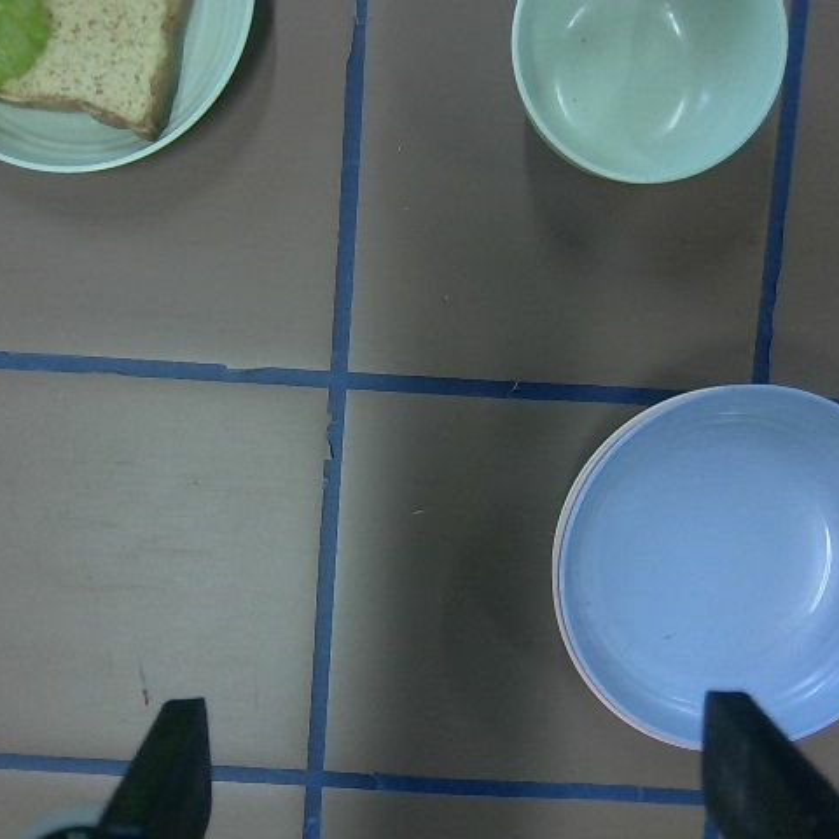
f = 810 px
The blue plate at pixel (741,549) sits 364 millimetres from the gripper's fingertips.
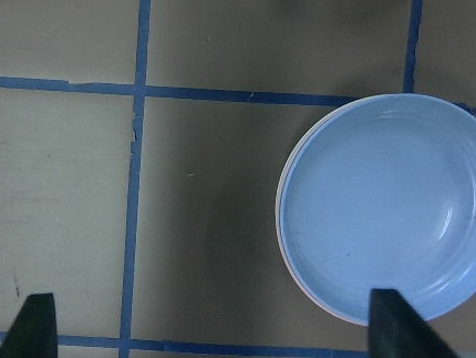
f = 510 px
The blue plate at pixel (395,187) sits 361 millimetres from the gripper's fingertips.
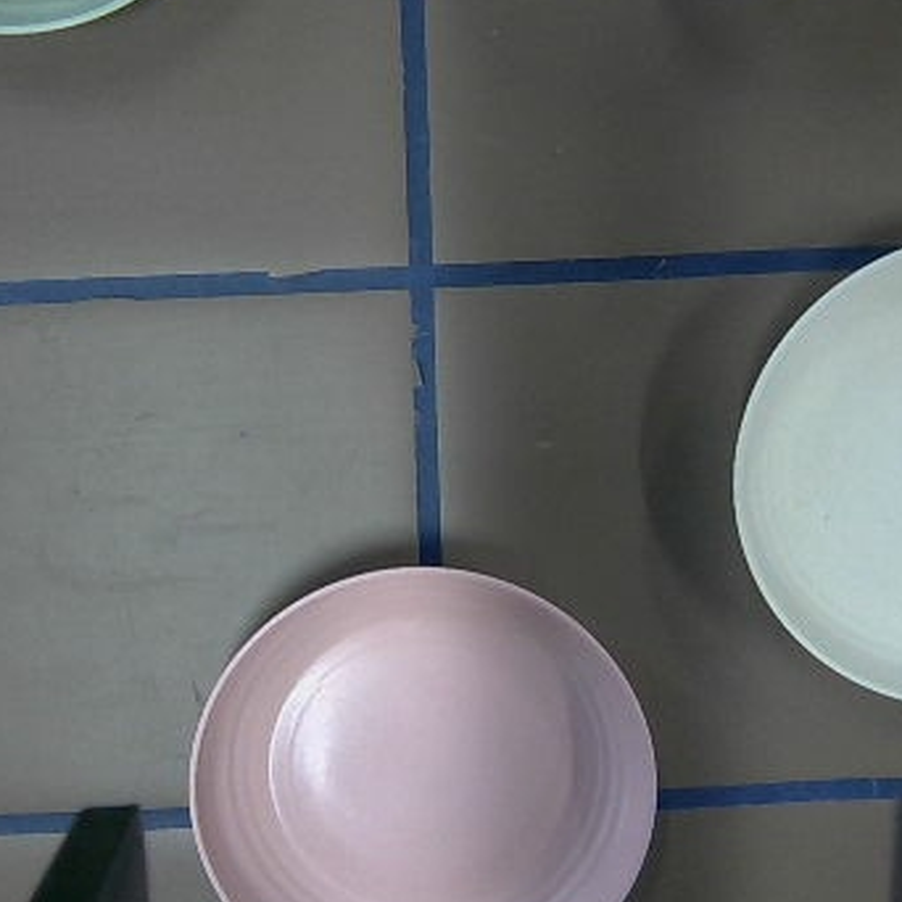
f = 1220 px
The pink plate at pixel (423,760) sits 405 millimetres from the gripper's fingertips.
